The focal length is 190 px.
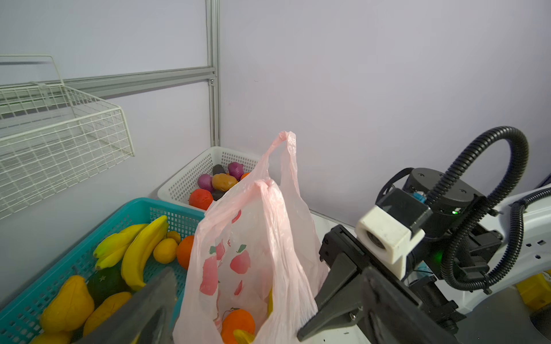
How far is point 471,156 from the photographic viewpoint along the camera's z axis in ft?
0.514

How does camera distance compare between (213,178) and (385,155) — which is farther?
(213,178)

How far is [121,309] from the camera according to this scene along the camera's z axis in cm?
6.9

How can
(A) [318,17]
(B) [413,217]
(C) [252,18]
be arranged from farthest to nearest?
(C) [252,18] → (A) [318,17] → (B) [413,217]

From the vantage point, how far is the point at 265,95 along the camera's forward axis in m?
0.680

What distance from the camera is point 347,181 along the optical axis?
27.83 inches

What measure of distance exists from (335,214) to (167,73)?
2.405 feet

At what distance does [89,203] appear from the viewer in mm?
455

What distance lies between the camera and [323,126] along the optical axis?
0.653 m

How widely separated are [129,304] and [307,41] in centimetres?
64.7

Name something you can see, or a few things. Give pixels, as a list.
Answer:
- orange toy fruit (238, 323)

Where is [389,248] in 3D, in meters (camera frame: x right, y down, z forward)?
(0.086, 0.053, 0.139)

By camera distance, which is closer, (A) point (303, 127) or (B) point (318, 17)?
(B) point (318, 17)

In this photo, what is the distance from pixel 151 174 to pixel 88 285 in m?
0.285

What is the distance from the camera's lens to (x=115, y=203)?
513 mm

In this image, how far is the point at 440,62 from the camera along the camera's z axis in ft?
1.558

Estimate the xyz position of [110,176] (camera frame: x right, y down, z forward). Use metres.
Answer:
(-0.398, 0.016, 0.480)

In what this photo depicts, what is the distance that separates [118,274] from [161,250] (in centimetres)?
8.8
